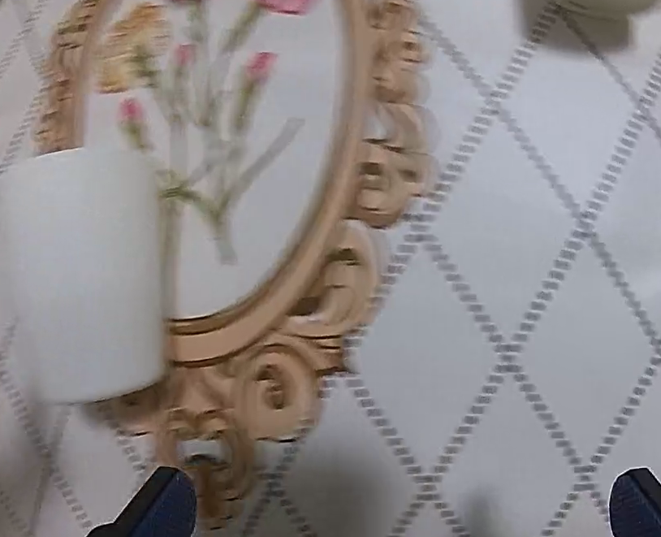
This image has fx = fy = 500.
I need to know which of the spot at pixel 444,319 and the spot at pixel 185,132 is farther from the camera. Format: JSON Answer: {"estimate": "spot at pixel 185,132"}
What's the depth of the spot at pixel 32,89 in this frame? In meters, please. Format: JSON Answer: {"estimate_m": 0.274}
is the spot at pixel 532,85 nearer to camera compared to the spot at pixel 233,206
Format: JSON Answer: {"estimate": true}
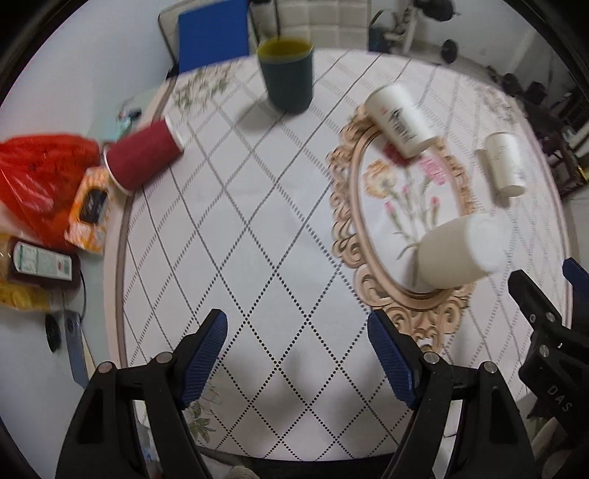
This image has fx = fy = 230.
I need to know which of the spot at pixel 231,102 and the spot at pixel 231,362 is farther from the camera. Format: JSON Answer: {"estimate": "spot at pixel 231,102"}
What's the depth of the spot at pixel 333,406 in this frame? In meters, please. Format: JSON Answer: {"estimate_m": 0.215}
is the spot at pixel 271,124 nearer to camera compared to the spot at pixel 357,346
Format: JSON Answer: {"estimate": false}
